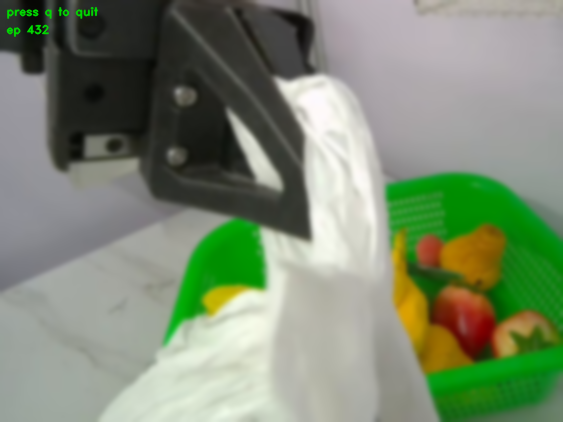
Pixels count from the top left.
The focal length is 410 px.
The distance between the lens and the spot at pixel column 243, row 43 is 125 mm.
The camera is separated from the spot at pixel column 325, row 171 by 106 mm.
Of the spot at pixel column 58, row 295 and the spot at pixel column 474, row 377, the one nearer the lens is the spot at pixel column 474, row 377.
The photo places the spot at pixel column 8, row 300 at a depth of 684 mm.
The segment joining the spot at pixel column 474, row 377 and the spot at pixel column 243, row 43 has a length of 278 mm.
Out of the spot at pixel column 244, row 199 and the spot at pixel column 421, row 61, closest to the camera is the spot at pixel column 244, row 199.
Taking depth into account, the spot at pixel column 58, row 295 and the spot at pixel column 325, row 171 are 663 mm apart.
